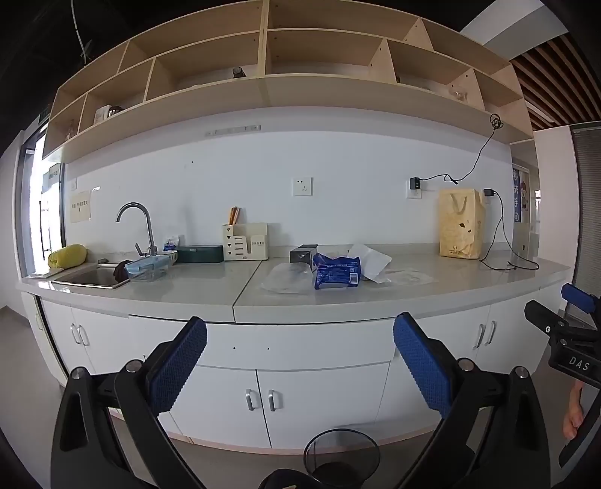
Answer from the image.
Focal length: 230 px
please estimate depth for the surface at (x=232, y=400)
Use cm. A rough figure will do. 63 centimeters
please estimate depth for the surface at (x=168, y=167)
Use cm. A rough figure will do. 105 centimeters
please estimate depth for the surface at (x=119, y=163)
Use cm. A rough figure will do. 103 centimeters
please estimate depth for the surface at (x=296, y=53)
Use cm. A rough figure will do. 87 centimeters
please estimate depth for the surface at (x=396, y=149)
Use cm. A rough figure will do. 105 centimeters
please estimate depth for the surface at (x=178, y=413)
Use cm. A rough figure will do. 66 centimeters
